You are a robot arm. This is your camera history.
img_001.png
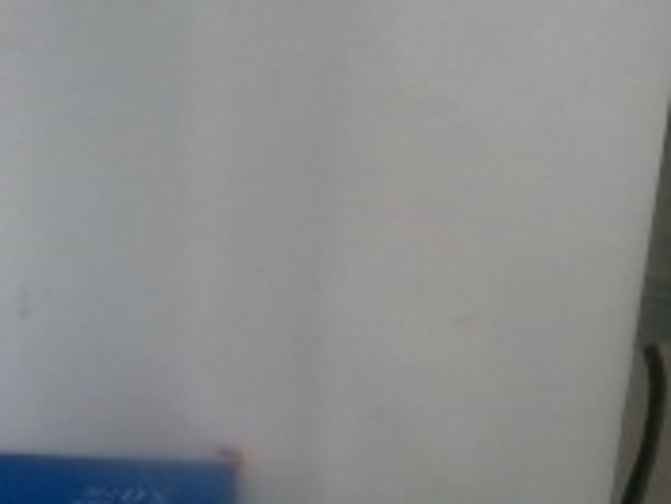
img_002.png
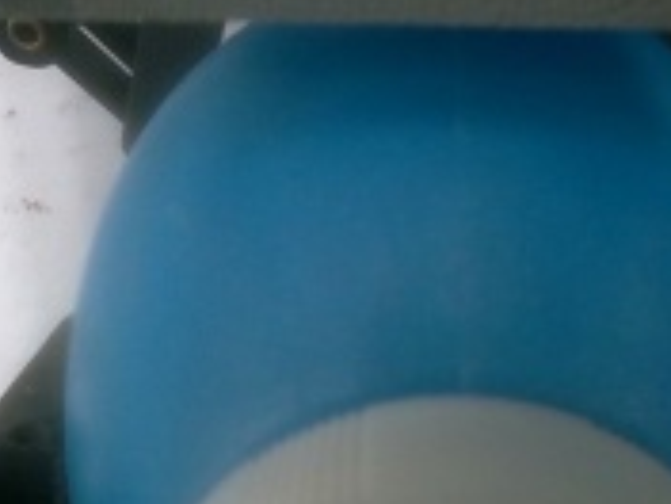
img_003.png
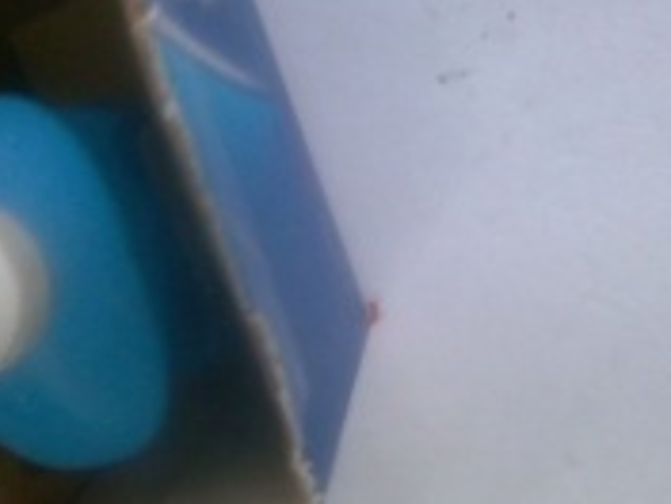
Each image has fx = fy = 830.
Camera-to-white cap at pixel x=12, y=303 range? 13.6cm
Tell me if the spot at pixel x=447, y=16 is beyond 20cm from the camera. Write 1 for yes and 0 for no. 1
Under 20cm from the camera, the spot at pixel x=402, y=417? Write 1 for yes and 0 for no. 0
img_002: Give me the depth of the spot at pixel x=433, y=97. 7.6cm
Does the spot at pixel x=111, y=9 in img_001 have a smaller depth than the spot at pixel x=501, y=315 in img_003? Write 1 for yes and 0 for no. 1
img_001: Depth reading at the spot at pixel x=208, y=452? 31.2cm
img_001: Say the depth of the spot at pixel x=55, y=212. 29.1cm
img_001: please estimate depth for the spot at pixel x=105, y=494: 28.7cm
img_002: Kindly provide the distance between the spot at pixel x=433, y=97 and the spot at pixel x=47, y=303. 20.6cm
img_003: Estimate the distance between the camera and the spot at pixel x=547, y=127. 31.6cm
